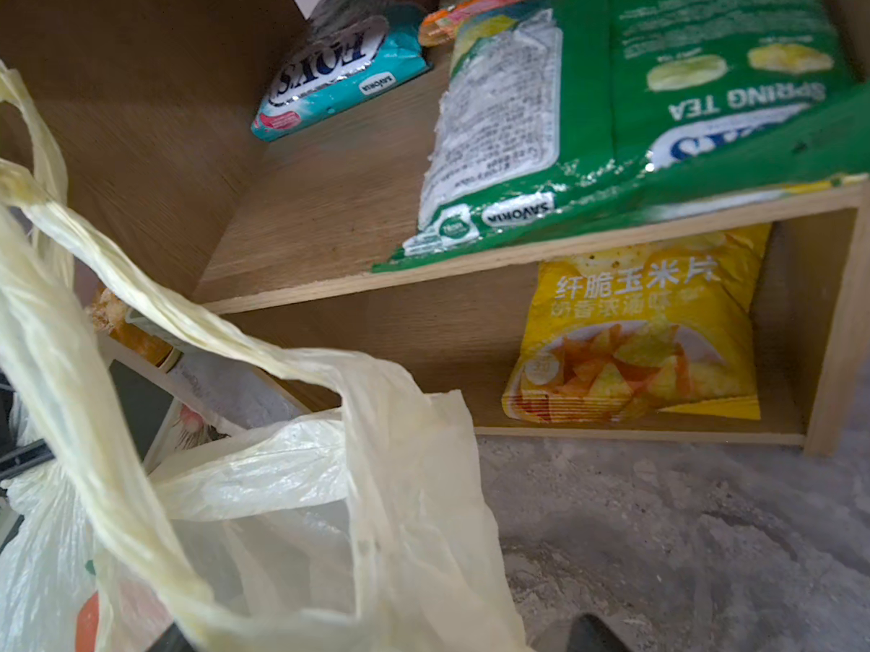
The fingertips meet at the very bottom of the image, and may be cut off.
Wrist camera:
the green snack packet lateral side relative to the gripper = right
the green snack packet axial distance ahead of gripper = 96 millimetres
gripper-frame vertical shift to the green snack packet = up by 94 millimetres
